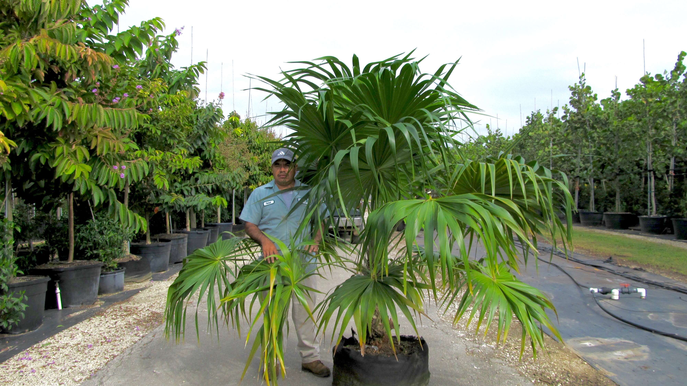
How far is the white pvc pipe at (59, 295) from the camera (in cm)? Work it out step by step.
Endpoints: (56, 281), (59, 310)
Actual size ~ 36.4 cm
Apparent size = sqrt((59 - 56)**2 + (310 - 281)**2) = 29 px
Focal length ~ 440 px
Depth = focal length * actual size / apparent size = 440 * 36.4 / 29 = 552.3 cm
